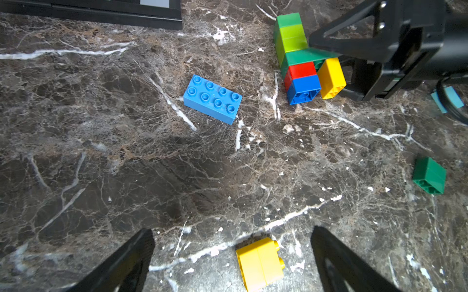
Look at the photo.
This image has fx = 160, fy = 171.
- In the horizontal range covered by the brick assembly at (293, 42) and the light blue brick at (212, 98), is the brick assembly at (293, 42) at the left or right end?
- Right.
- Between the claim that the light blue brick at (212, 98) is further left than the brick assembly at (293, 42) and the claim that the brick assembly at (293, 42) is further left than the light blue brick at (212, 98), which is mistaken, the first claim or the second claim?
- The second claim.
